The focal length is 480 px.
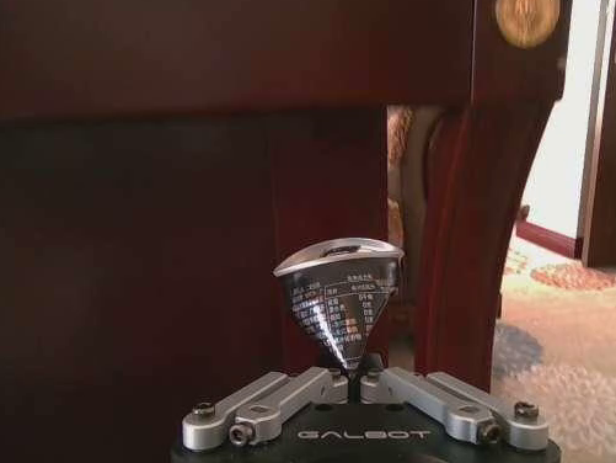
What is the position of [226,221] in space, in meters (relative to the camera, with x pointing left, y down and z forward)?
(0.124, -0.015, 0.745)

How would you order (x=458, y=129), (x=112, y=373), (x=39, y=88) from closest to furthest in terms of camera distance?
(x=39, y=88) < (x=458, y=129) < (x=112, y=373)

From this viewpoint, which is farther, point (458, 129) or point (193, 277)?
point (193, 277)

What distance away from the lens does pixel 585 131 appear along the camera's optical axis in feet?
5.96

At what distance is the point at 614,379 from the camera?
110.5cm

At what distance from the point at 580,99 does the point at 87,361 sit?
6.317 feet

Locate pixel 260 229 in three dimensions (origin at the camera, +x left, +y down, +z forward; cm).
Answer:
(7.5, -0.2, 76.3)

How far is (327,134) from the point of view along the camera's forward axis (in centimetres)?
75.0

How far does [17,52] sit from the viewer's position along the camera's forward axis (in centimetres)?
26.3

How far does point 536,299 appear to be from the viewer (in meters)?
1.57

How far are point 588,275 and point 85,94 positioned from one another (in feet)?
6.23

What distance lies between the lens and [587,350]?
1.24 m

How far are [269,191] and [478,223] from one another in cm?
42.8

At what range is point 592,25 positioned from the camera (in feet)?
5.72

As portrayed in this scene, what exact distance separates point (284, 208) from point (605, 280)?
147.5 cm

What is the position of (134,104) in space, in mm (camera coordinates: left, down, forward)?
(99, -72, 279)

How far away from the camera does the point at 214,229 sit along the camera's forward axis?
753 millimetres

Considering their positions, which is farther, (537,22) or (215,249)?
(215,249)

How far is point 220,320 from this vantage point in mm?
784

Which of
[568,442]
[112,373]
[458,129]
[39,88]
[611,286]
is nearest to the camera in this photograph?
[39,88]

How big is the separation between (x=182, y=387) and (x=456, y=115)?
0.65 m

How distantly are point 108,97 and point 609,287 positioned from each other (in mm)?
1815

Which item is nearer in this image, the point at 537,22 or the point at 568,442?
the point at 537,22
